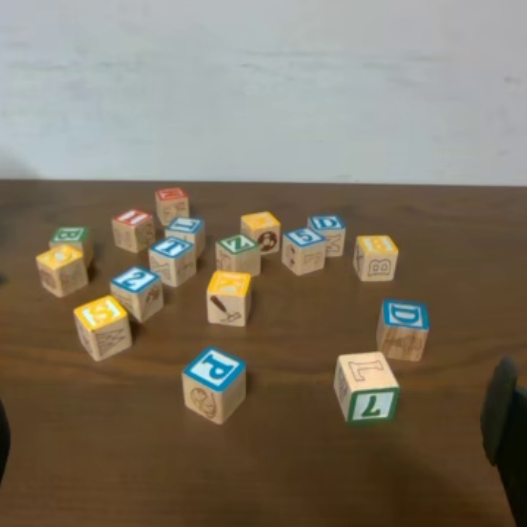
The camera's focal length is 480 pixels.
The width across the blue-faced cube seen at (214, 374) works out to 4.2 centimeters.
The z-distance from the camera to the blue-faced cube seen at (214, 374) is 28.8 centimeters.
